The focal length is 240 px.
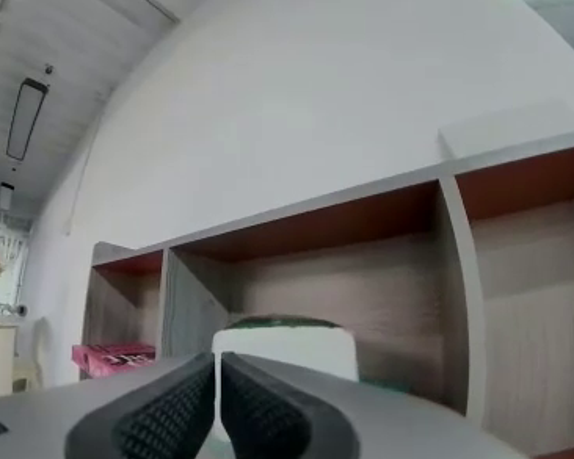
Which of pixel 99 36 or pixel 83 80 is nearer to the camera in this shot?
pixel 99 36

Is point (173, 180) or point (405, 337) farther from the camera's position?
point (173, 180)

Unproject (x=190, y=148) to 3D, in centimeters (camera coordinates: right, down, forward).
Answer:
(-24.4, -21.9, 57.0)

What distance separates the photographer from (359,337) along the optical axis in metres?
0.280

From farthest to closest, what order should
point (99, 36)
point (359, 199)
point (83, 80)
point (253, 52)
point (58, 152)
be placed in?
1. point (58, 152)
2. point (83, 80)
3. point (99, 36)
4. point (253, 52)
5. point (359, 199)

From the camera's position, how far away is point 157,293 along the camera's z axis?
464 mm

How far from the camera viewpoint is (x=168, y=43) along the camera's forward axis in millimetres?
1025

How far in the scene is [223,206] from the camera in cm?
44.9

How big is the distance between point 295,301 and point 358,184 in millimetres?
185

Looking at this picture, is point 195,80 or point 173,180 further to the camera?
point 195,80

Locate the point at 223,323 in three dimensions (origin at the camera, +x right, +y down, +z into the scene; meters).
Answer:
(-0.095, 0.149, 0.347)

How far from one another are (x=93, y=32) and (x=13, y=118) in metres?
0.965

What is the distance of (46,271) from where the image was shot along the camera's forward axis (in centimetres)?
119.3

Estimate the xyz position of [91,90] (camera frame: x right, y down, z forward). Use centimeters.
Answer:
(-153.1, -121.9, 137.1)

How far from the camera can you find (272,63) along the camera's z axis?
0.508m

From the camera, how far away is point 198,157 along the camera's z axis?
1.764 ft

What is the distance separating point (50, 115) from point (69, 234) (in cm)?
152.2

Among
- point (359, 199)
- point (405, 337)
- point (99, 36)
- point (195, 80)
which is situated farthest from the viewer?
point (99, 36)

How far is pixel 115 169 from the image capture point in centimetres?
83.8

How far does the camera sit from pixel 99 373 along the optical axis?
23.4cm

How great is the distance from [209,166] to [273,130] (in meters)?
0.169

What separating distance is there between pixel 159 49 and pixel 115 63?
1.868 ft

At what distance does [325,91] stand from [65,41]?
1977mm
